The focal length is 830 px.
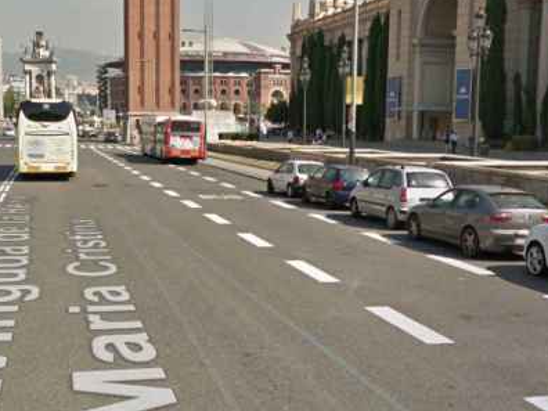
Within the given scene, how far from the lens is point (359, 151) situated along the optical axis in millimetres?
47043

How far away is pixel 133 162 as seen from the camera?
54454 mm

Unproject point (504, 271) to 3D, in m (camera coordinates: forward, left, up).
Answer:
(15.27, -4.30, -1.24)

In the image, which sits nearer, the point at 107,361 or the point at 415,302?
the point at 107,361

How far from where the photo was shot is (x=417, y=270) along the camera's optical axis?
1517cm

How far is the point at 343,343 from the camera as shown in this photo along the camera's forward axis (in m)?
9.62

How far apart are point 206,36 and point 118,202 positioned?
4553 centimetres

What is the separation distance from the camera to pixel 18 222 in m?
21.3

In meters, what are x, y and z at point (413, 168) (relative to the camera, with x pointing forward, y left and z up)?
(22.44, -3.80, 1.02)

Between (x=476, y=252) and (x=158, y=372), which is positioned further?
(x=476, y=252)

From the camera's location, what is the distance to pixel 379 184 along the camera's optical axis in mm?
22895

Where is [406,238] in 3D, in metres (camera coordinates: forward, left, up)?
(19.86, -3.20, -0.80)

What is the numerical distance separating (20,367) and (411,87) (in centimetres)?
7230

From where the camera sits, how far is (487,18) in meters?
62.7

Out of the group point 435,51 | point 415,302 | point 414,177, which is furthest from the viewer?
point 435,51

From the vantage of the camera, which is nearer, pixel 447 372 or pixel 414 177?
pixel 447 372

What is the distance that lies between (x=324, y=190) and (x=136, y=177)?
1473 cm

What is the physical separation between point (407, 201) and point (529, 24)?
47.7 meters

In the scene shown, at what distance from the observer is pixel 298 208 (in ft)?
88.6

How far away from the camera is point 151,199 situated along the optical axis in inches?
1104

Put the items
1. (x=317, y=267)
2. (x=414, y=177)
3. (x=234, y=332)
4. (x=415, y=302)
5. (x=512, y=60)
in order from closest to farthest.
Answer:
1. (x=234, y=332)
2. (x=415, y=302)
3. (x=317, y=267)
4. (x=414, y=177)
5. (x=512, y=60)

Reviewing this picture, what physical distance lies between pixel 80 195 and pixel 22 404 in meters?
22.3

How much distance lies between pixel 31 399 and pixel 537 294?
8514 millimetres
